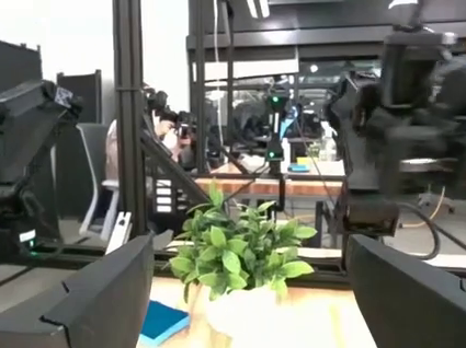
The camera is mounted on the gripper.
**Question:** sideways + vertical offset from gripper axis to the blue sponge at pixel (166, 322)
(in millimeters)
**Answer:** 80 to the left, 238 down

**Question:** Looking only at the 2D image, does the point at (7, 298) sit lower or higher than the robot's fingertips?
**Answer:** lower

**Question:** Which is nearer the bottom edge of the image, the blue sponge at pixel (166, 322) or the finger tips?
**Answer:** the blue sponge at pixel (166, 322)

